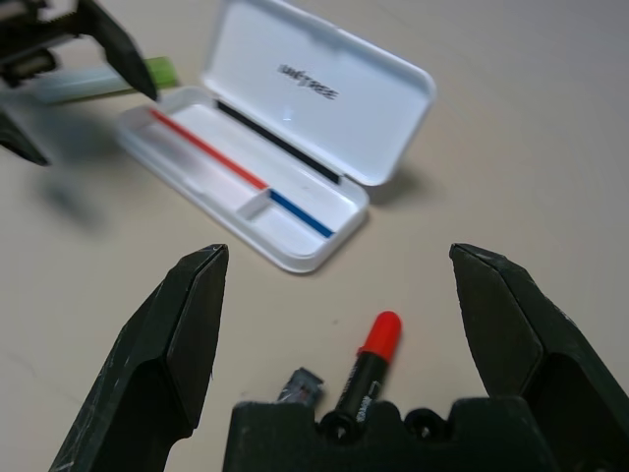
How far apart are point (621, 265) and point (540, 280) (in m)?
0.083

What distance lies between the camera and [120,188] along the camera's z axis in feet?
0.888

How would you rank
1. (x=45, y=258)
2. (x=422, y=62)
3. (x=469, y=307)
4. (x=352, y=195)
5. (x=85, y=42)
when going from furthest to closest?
(x=422, y=62) > (x=85, y=42) > (x=352, y=195) > (x=45, y=258) > (x=469, y=307)

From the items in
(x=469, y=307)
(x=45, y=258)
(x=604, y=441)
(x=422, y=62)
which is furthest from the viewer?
(x=422, y=62)

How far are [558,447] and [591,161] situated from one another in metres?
0.419

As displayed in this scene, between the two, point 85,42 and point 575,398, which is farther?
point 85,42

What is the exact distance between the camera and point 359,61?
27.0cm

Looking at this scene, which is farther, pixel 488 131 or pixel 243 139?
pixel 488 131

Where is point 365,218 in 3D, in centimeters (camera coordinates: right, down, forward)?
(4.2, -1.3, 29.1)

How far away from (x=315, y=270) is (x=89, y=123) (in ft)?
0.726

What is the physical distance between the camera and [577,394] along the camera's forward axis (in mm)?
71

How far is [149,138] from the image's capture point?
0.309 meters

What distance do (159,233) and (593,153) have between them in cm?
43.5

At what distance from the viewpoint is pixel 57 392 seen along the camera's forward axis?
0.185m

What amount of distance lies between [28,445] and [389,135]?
263 mm

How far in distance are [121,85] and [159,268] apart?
203mm

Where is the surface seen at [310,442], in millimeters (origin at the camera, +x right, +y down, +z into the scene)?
(0, 30, 56)

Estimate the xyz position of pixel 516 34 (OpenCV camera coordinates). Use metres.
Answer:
(0.327, -0.316, 0.603)

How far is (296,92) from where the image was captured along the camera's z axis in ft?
0.982

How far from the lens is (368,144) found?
27.9 centimetres

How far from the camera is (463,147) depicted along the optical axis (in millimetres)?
374

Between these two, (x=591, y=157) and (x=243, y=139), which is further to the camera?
(x=591, y=157)

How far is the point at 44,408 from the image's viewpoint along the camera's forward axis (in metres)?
0.180
